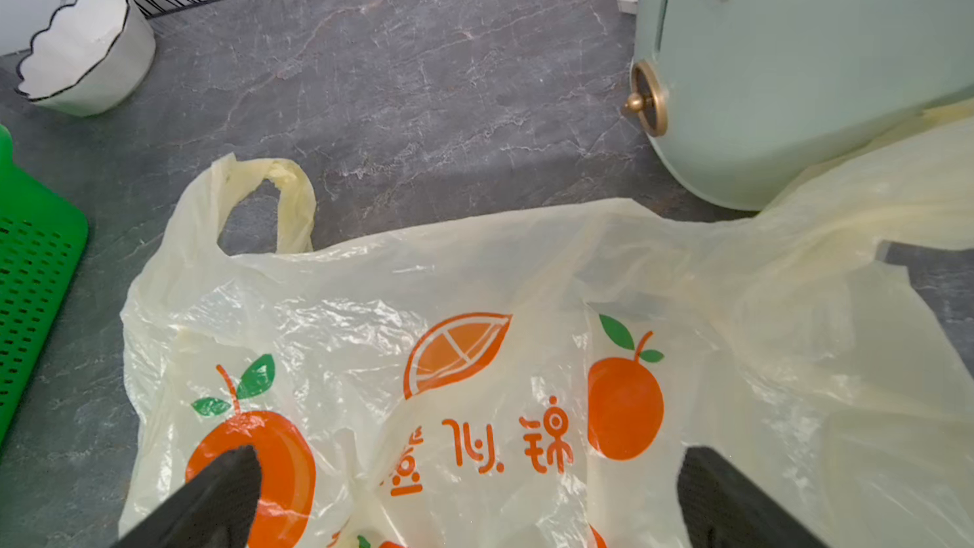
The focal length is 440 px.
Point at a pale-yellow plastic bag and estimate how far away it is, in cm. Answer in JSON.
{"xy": [690, 352], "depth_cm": 22.3}
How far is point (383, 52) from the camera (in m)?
0.381
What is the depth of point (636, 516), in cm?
20.6
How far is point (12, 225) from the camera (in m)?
0.323
